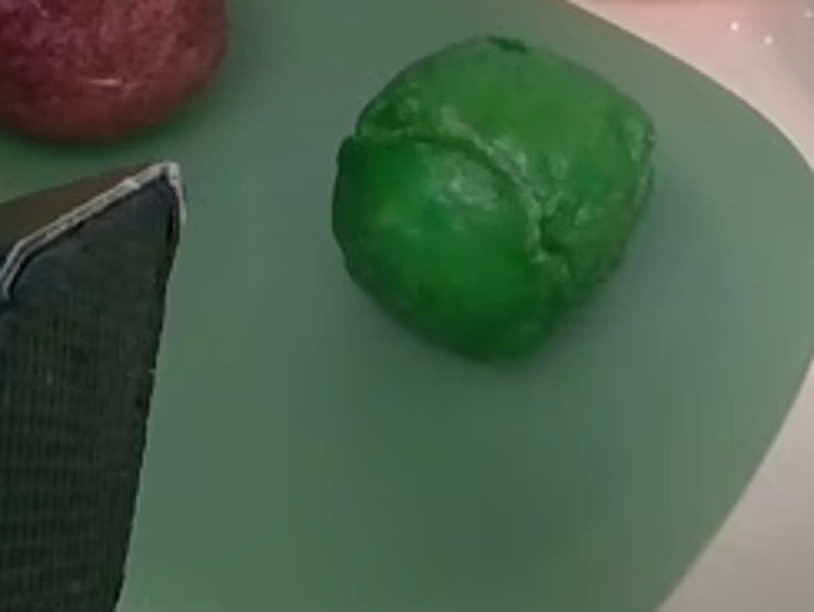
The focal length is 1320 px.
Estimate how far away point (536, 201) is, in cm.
20.9
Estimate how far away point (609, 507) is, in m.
0.219
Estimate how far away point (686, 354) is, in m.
0.245
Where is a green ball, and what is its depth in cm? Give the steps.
Pixel: (493, 187)
Edge pixels: (419, 329), (554, 59)
Apparent span = √((554 − 419)² + (329 − 59)²) = 302 px
Actual span ≈ 5.1 cm
Depth = focal length × actual span / apparent span = 1320 × 5.1 / 302 = 22.3 cm
